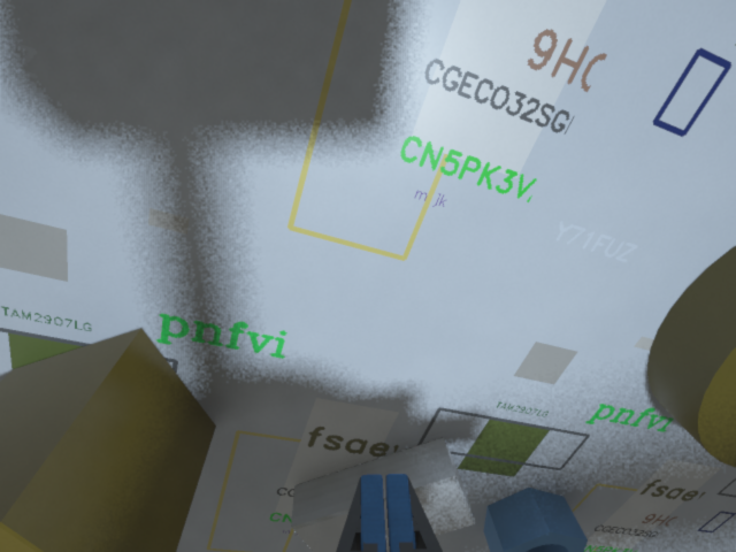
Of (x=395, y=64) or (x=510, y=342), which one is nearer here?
(x=395, y=64)

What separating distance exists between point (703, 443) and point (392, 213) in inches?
5.52

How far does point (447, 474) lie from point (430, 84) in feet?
0.439

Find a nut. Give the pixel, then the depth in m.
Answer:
(533, 523), 0.171 m

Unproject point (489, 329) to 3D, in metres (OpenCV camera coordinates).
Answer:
(0.043, 0.019, 0.136)

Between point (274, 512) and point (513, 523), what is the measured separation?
0.109m

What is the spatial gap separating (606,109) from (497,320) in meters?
0.070

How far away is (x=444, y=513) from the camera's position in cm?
15.4

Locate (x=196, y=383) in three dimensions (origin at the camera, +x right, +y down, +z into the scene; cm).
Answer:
(-6.1, 3.8, 13.6)

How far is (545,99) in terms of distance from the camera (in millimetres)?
101

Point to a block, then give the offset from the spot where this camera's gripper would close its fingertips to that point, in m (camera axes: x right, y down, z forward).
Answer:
[338, 488], offset (-0.017, 0.026, 0.044)

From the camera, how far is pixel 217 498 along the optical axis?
16.7 cm

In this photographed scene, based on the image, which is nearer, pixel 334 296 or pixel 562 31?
pixel 562 31

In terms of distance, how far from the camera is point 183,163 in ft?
0.330

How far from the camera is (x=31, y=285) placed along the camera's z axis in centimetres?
11.3

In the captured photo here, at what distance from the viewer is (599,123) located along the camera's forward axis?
0.344ft

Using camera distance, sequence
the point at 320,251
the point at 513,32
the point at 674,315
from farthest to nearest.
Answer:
the point at 674,315 > the point at 320,251 > the point at 513,32

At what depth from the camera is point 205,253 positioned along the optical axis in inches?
4.44

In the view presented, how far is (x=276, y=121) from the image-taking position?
0.098 m
